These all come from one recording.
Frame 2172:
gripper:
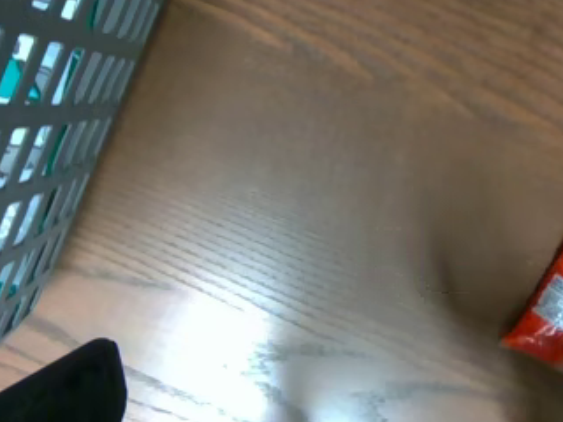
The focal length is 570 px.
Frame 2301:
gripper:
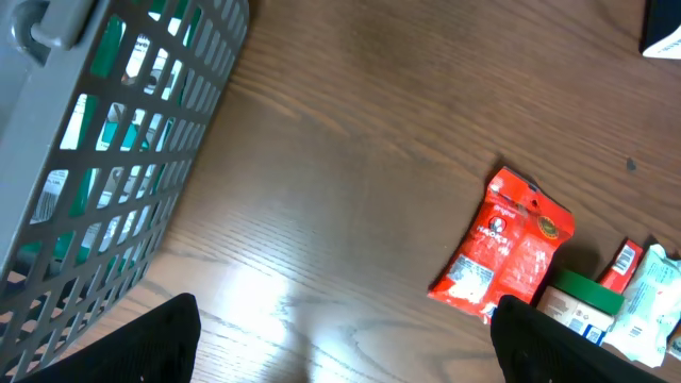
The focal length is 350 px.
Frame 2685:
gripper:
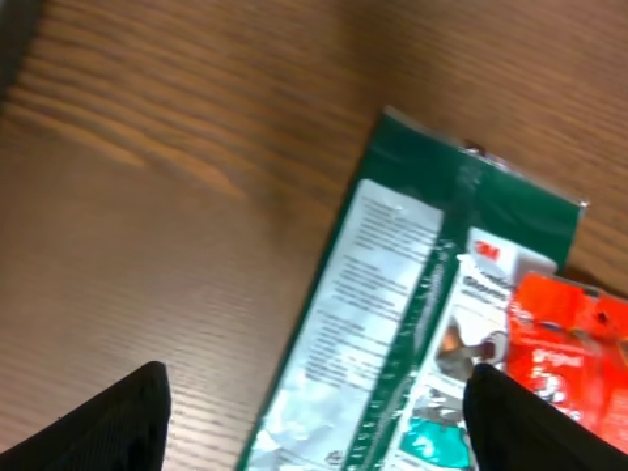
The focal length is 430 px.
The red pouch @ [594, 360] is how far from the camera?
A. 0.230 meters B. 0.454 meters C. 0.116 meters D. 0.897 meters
A
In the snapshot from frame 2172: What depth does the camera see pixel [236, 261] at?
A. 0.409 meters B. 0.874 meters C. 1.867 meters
A
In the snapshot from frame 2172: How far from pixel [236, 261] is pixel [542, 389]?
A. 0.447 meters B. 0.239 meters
B
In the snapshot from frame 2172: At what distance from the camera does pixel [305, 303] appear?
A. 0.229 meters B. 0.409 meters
B
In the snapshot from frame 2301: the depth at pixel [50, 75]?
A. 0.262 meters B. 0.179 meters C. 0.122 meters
C
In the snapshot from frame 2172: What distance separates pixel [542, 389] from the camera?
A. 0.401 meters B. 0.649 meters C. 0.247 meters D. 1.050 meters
A
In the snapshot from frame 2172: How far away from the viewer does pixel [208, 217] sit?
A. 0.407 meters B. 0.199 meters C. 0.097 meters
A
